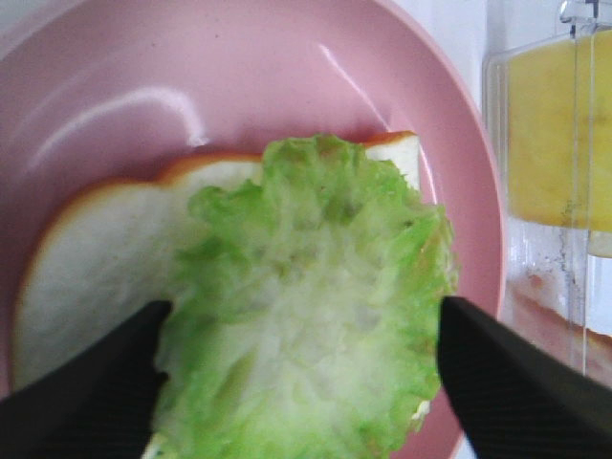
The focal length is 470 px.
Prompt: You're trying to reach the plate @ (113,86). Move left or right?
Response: Left.

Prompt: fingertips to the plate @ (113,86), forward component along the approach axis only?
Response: 1.1in.

